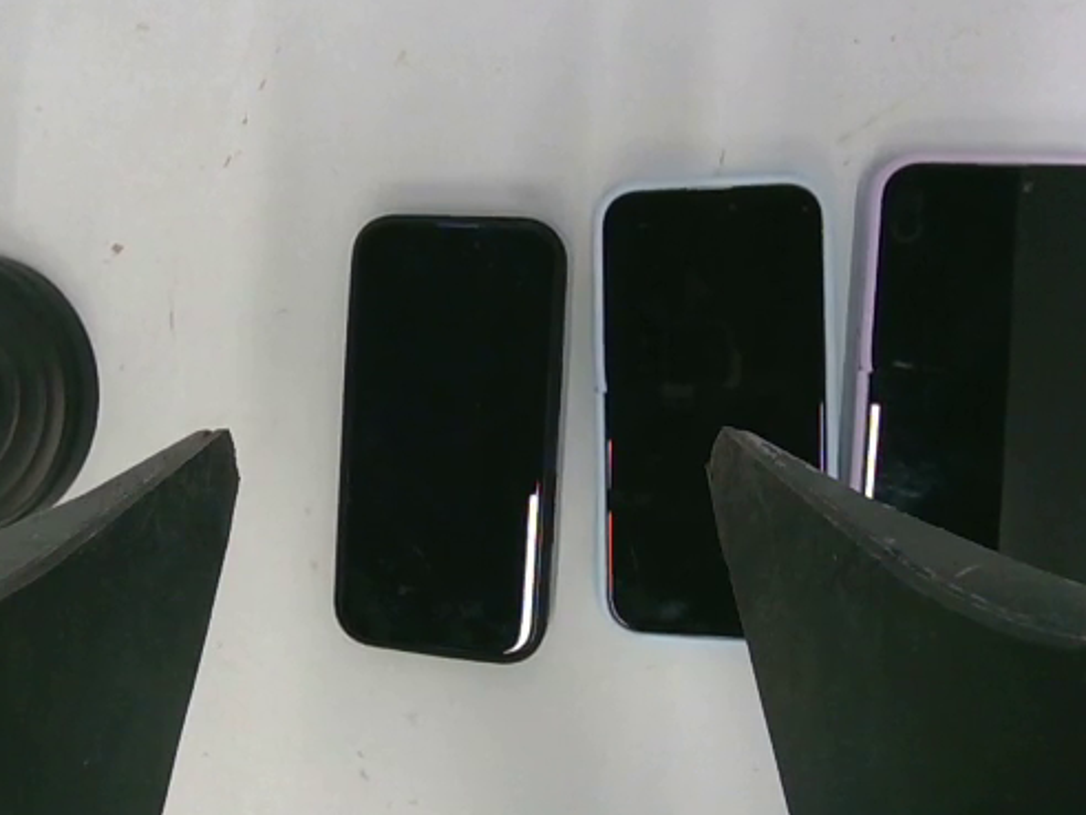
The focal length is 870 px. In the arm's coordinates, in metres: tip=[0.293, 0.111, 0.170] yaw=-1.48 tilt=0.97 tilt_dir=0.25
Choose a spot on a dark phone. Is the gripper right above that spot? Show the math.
Dark phone: at (716, 272)
Going straight down, the gripper lands at: (577, 428)
Gap right in the image: about 0.047 m
Gap up in the image: about 0.050 m
Image right, in the arm's axes = (cos(yaw), sin(yaw)) = (cos(-1.48), sin(-1.48)) = (0.091, -0.996)
Image up, in the arm's axes = (-sin(yaw), cos(yaw)) = (0.996, 0.091)
Move = gap right * image right + gap up * image up = 0.047 * (0.091, -0.996) + 0.050 * (0.996, 0.091) = (0.054, -0.042) m
New position = tip + move = (0.293, 0.111) + (0.054, -0.042) = (0.347, 0.069) m
Length of the move = sqrt(0.054^2 + (-0.042)^2) = 0.068 m
Lined up (within 0.02 m)? 0.068 >= 0.02, so no
